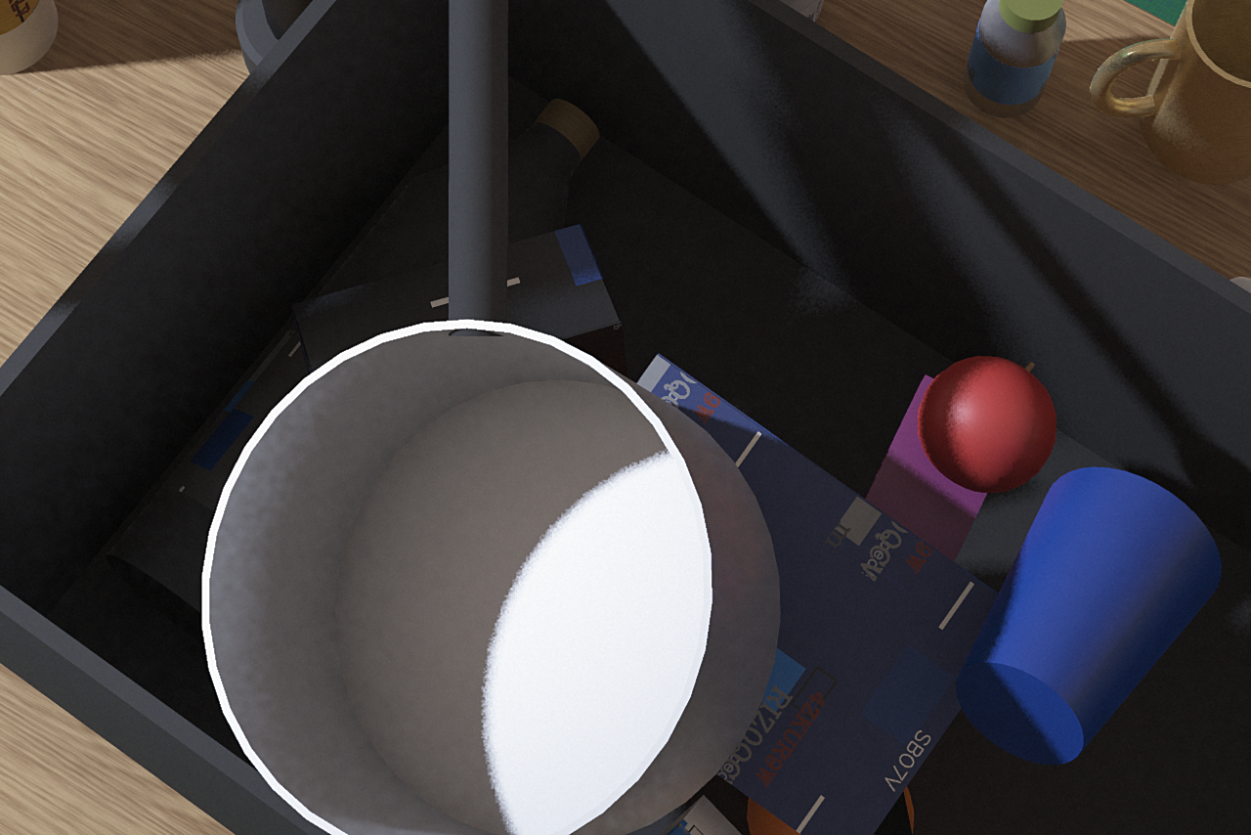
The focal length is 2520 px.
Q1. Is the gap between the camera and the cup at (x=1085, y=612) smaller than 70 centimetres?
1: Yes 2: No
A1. 2

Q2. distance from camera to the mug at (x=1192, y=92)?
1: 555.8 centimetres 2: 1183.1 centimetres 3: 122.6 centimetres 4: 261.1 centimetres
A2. 3

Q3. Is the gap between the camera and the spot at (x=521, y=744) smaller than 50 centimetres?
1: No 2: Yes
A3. 1

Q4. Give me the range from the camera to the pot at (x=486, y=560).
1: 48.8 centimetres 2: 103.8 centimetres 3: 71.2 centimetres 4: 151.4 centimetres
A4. 2

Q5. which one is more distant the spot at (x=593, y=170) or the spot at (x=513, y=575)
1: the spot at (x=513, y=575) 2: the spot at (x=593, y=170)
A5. 2

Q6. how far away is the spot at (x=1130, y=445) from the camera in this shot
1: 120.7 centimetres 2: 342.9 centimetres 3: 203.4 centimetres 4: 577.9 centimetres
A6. 1

